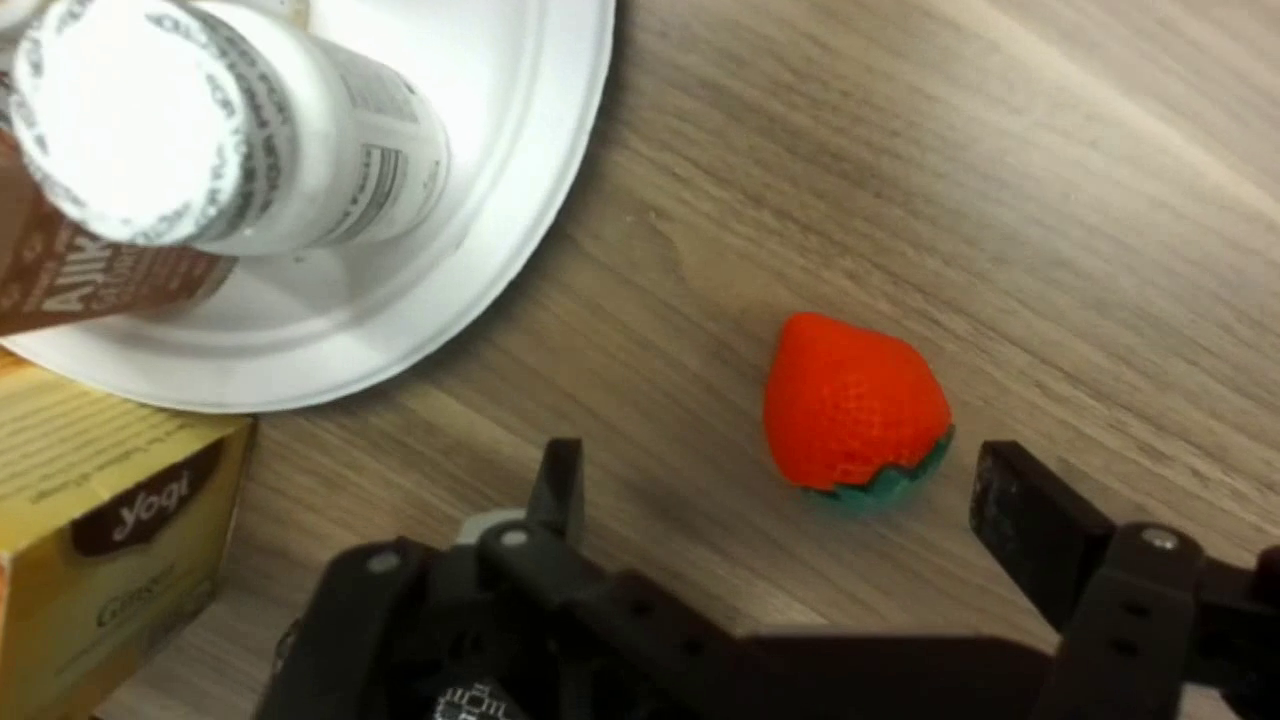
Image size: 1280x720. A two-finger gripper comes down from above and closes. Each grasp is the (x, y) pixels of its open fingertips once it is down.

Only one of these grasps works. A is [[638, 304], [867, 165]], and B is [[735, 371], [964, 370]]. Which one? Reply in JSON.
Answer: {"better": "B", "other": "misses"}

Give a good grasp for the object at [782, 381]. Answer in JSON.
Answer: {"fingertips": [[734, 459], [962, 338]]}

